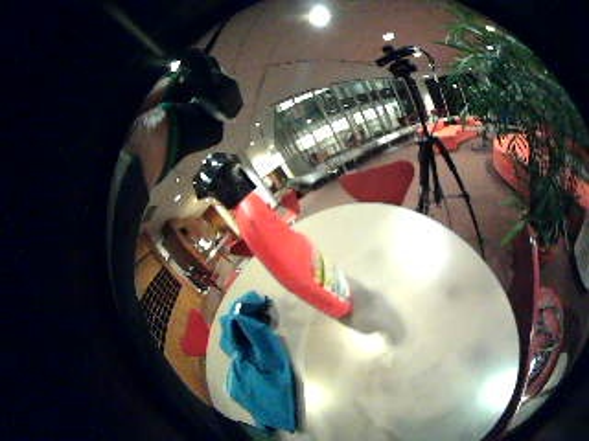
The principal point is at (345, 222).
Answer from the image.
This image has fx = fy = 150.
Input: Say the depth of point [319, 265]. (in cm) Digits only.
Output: 19.0
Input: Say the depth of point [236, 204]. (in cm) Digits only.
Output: 13.3
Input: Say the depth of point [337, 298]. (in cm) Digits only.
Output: 20.7
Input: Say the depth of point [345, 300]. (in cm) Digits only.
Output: 22.1
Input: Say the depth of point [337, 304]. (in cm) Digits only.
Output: 20.8
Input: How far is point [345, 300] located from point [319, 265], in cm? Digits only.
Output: 8.3
